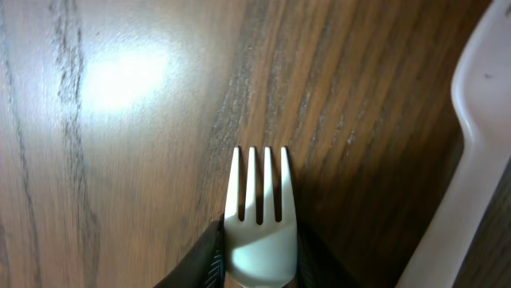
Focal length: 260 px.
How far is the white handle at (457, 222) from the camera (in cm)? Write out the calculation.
Actual size ≈ 1.5 cm
Endpoints: (436, 212), (475, 231)
Size in pixels = √((475 - 436)² + (231 - 212)²) = 43 px
Distance from the camera = focal length · actual size / size in pixels = 260 · 1.5 / 43 = 9.1 cm
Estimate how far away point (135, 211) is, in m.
0.097
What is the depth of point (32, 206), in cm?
9.9
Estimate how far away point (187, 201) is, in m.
0.094
